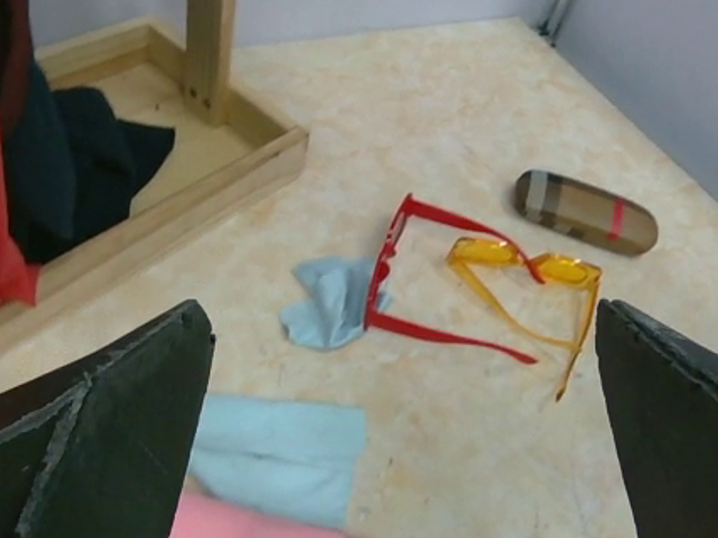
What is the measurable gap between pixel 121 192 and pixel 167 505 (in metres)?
0.462

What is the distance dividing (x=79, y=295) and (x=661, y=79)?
0.789m

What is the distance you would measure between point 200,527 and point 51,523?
35.4 centimetres

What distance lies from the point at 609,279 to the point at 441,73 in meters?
0.350

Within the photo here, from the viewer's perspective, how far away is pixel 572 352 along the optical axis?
0.591 meters

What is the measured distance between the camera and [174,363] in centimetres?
12.8

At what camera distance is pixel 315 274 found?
57.6cm

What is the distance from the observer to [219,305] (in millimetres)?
546

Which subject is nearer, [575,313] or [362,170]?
[575,313]

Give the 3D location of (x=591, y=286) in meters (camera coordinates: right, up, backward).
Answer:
(0.225, -0.017, -0.626)

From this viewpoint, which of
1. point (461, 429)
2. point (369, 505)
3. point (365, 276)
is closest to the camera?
point (369, 505)

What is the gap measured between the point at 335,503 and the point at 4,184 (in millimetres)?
290

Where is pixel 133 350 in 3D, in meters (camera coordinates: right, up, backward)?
(-0.038, -0.014, -0.115)

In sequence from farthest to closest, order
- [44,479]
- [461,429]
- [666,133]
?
[666,133] → [461,429] → [44,479]

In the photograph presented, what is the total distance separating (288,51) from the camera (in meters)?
0.789

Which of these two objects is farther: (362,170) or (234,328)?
(362,170)

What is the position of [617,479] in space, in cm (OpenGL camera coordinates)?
(20.7, -16.9, -52.0)

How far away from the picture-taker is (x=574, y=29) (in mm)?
983

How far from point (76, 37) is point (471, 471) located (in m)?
0.540

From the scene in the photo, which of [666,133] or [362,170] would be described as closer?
[362,170]

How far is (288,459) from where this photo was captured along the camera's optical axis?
0.475 metres

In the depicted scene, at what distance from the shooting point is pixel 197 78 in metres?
0.645

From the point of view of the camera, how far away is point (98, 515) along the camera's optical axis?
0.100 metres
